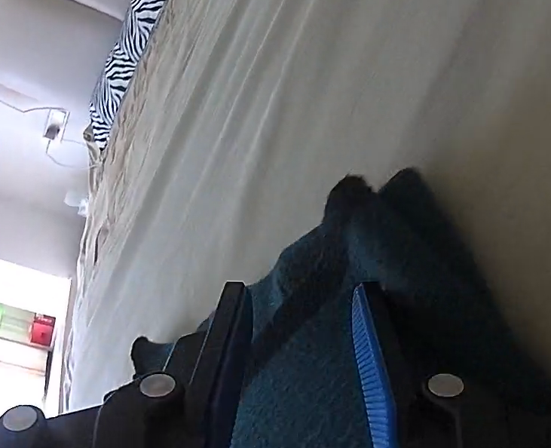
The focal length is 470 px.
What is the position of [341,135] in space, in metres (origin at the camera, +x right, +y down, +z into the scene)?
(0.028, -0.038, 0.195)

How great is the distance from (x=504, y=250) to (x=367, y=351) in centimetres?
4.8

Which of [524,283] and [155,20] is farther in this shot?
[155,20]

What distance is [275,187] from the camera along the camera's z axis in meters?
0.242

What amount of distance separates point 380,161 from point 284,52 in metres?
0.134

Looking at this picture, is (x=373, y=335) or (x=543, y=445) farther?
(x=373, y=335)

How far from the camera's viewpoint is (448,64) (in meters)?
0.144

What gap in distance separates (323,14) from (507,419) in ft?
0.722

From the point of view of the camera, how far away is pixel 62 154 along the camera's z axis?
204.0cm

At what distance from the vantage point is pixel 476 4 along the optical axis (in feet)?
0.441

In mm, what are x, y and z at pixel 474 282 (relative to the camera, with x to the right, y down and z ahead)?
(52, 16, 115)

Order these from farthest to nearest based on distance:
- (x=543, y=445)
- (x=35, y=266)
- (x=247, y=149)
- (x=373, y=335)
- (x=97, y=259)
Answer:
(x=35, y=266), (x=97, y=259), (x=247, y=149), (x=373, y=335), (x=543, y=445)

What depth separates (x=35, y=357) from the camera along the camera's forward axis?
2447 millimetres

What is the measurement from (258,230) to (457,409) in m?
0.185

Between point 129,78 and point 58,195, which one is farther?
point 58,195

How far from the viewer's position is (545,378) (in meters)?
0.087

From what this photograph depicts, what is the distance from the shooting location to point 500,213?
115mm

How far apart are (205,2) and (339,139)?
0.540 metres

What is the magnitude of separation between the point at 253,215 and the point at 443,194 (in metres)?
0.139

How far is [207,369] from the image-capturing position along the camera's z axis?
0.084m

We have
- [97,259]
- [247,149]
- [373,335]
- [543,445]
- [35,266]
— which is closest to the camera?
[543,445]

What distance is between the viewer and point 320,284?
0.163 metres

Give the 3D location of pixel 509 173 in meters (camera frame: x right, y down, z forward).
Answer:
(0.063, -0.013, 0.114)
